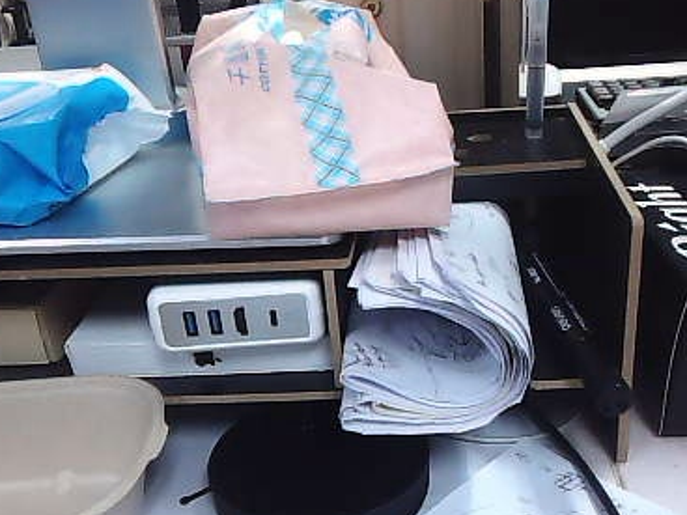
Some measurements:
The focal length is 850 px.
1. How far is the spot at pixel (562,187) from me, looking through this camera? Reply in plain English.
The estimated depth of the spot at pixel (562,187) from the camera is 44.2 centimetres.
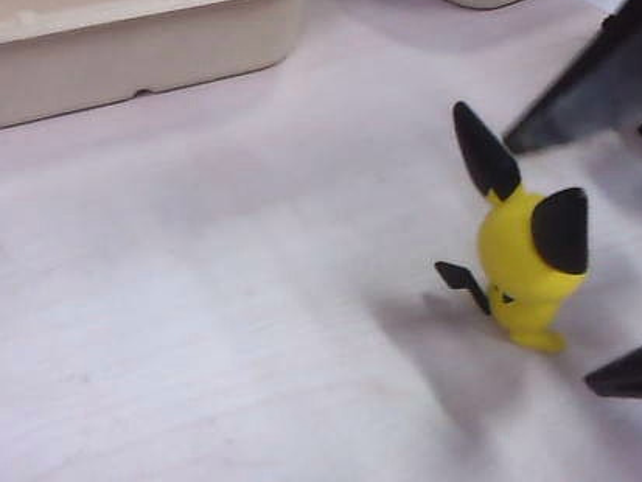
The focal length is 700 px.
2. How far is the spot at pixel (487,244) from me, looking through this camera? Reply in plain English.
The estimated depth of the spot at pixel (487,244) from the camera is 19.7 centimetres.
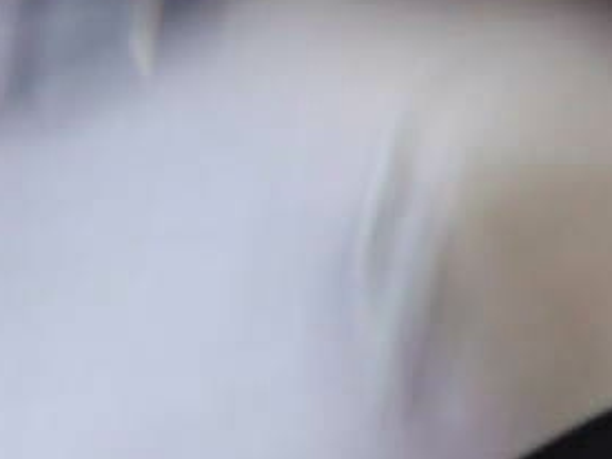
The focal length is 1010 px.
3. How far is the spot at pixel (475,94) from me, looking through this camera? Reply in plain English.
The estimated depth of the spot at pixel (475,94) from the camera is 35.7 centimetres.
